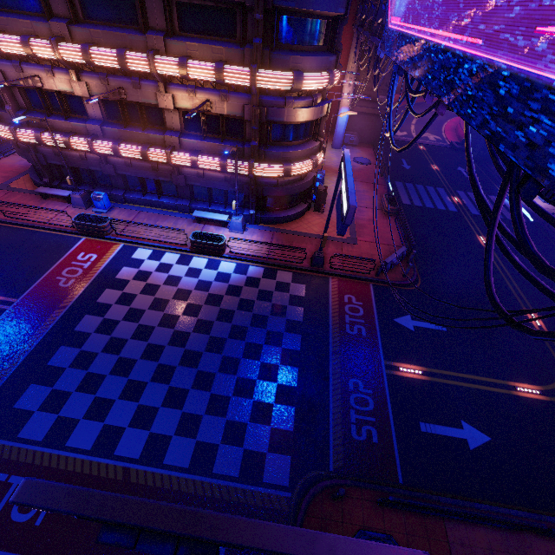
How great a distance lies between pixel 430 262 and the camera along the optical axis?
1970cm

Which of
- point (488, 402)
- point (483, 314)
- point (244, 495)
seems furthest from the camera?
point (483, 314)

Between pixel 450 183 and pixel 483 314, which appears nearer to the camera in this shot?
pixel 483 314

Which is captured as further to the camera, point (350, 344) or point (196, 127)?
point (196, 127)

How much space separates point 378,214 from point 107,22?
2101 centimetres

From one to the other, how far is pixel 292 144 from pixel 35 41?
14.1 meters

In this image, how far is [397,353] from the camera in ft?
46.4

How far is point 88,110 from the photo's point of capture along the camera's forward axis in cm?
1717

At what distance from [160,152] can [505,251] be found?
18065mm

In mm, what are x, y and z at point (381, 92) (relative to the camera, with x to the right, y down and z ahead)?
(11962, -21371, 32031)

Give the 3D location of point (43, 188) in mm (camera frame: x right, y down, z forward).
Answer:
(-16975, -6456, 20156)

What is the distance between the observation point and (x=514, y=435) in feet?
38.7

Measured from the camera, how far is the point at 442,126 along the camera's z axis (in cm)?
4569

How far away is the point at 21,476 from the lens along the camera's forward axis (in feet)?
30.7

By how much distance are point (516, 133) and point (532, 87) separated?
510 millimetres

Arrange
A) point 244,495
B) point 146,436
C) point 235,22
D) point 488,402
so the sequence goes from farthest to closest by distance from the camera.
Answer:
1. point 235,22
2. point 488,402
3. point 146,436
4. point 244,495

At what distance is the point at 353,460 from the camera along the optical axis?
1061cm

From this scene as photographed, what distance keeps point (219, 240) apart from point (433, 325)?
44.8 ft

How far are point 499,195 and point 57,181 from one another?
26530 millimetres

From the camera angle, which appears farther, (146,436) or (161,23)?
(161,23)

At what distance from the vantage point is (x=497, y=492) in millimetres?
10281

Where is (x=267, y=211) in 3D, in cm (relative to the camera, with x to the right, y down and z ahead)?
(-74, -493, 2062)

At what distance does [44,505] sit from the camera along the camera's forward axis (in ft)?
11.3
